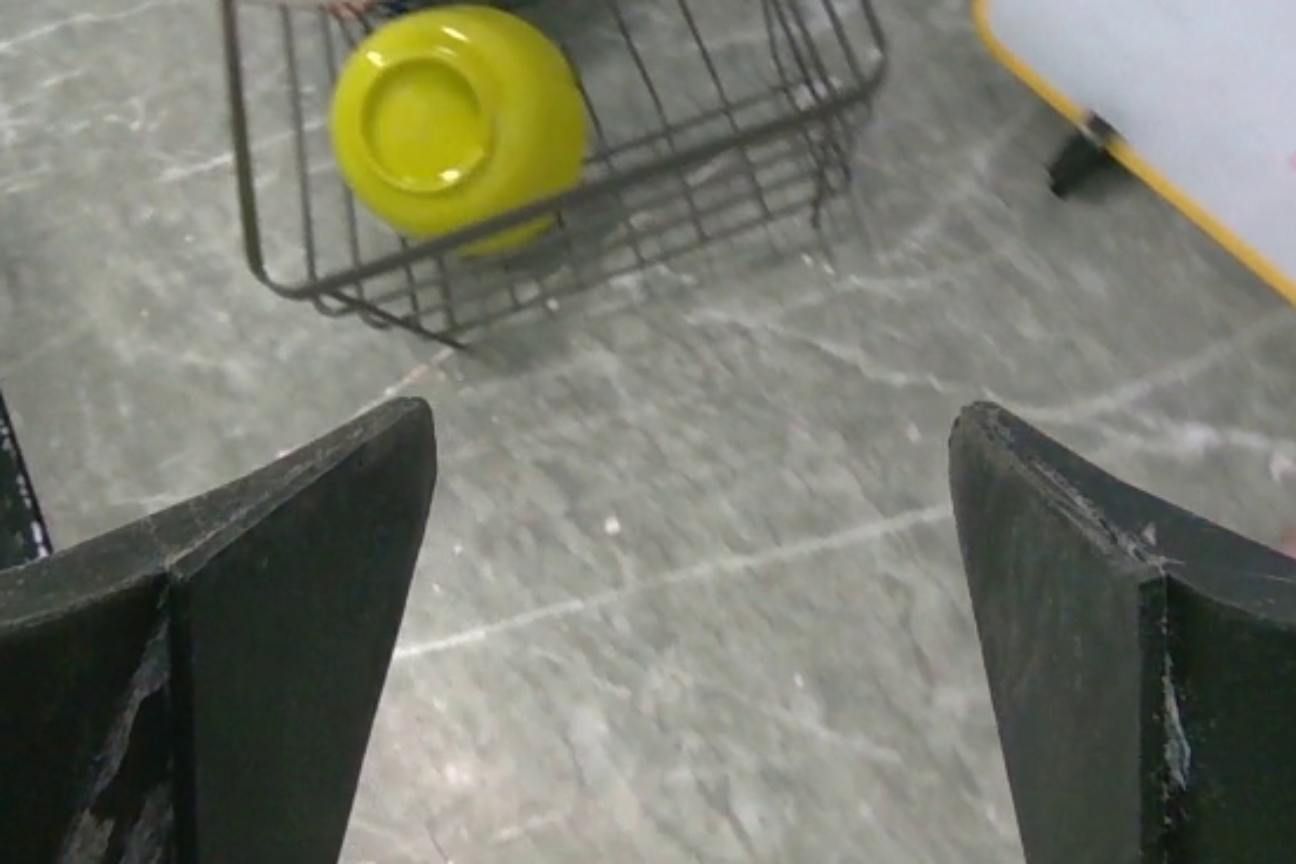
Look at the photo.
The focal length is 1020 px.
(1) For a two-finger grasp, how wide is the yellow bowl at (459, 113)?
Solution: 10.7 cm
